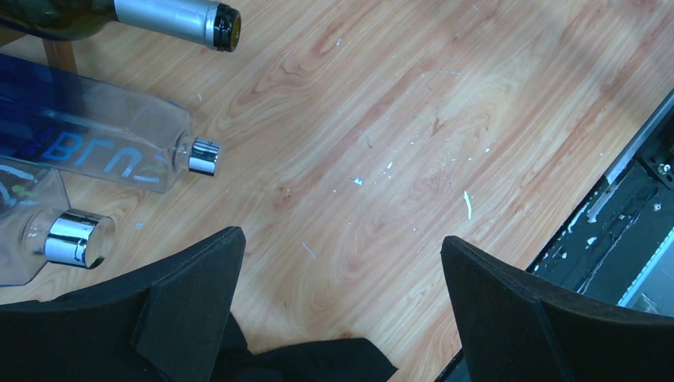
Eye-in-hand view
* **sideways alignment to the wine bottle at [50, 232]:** left: 16.9 cm
